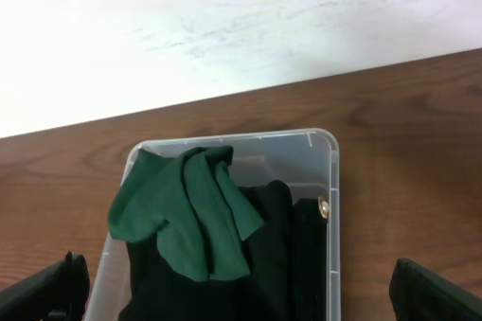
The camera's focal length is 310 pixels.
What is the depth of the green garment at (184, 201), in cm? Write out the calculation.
Real span ≈ 13.7 cm
Edge pixels: (182, 153), (188, 276)
Span in pixels = √((188 - 182)² + (276 - 153)²) = 123 px
Distance from the camera = focal length · real span / span in pixels = 310 · 13.7 / 123 = 34.5 cm
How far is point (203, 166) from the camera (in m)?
0.34
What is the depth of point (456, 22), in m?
0.42
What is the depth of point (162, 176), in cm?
36.7
